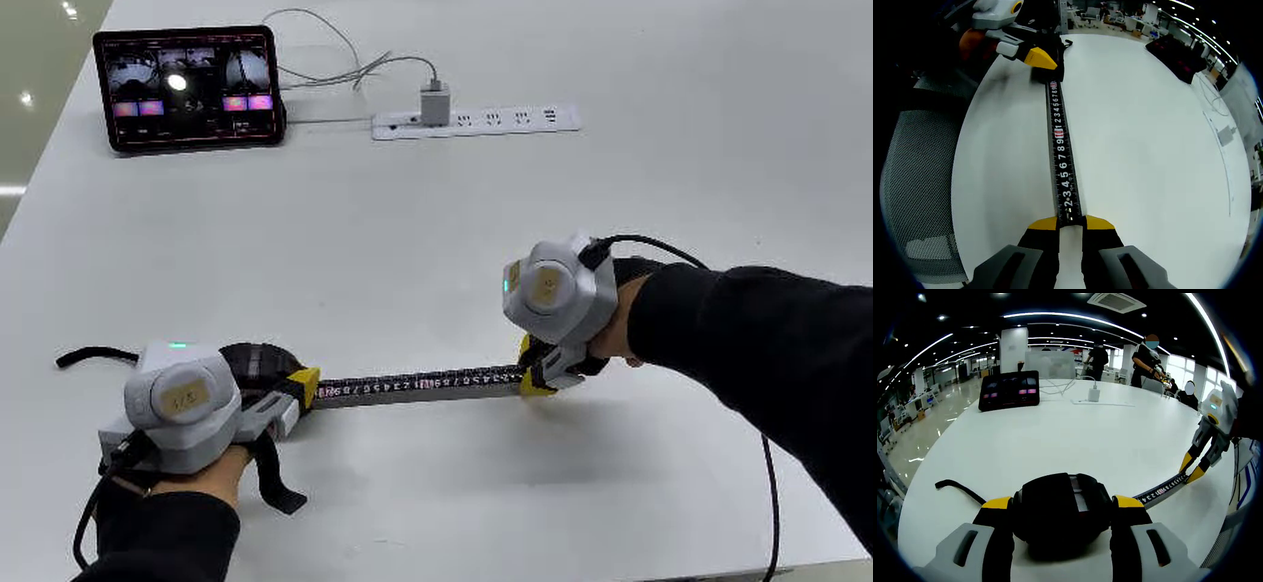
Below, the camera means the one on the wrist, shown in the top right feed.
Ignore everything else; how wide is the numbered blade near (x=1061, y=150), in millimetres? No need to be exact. 21 mm
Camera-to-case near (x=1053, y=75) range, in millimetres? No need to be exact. 193 mm
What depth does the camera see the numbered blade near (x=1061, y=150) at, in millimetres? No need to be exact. 133 mm
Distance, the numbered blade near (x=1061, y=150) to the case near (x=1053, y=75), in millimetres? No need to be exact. 149 mm
